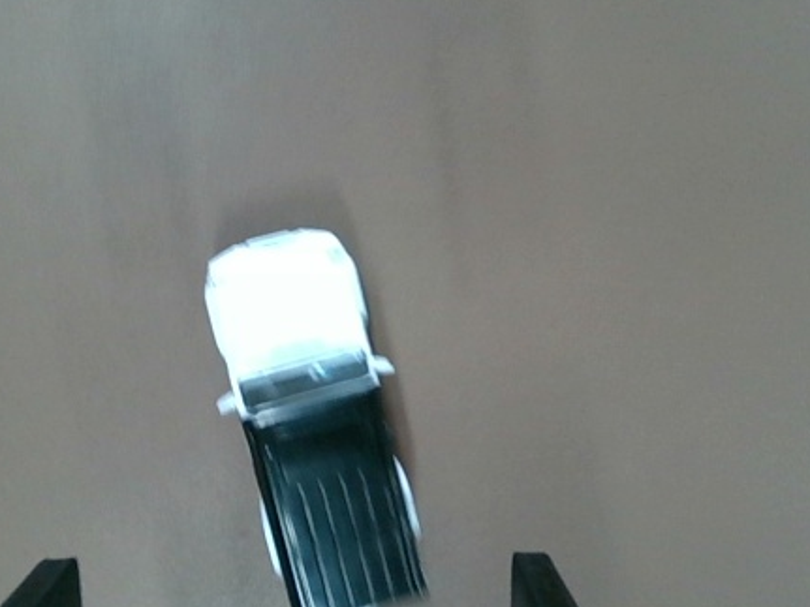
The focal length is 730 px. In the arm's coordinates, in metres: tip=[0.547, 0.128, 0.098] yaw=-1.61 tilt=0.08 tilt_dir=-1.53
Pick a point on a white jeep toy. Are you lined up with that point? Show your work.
White jeep toy: at (309, 438)
Where the gripper would land: (296, 473)
Offset right in the image ≈ 0.005 m
Offset up in the image ≈ 0.011 m
Image right, in the arm's axes = (cos(yaw), sin(yaw)) = (cos(-1.61), sin(-1.61)) = (-0.039, -0.999)
Image up, in the arm's axes = (-sin(yaw), cos(yaw)) = (0.999, -0.039)
Move = offset right × image right + offset up × image up = 0.005 × (-0.039, -0.999) + 0.011 × (0.999, -0.039) = (0.011, -0.005) m
New position = tip + move = (0.547, 0.128) + (0.011, -0.005) = (0.558, 0.123) m
Length of the move = √(0.011² + (-0.005)²) = 0.012 m
Lined up (within 0.02 m)? 0.012 < 0.02, so yes
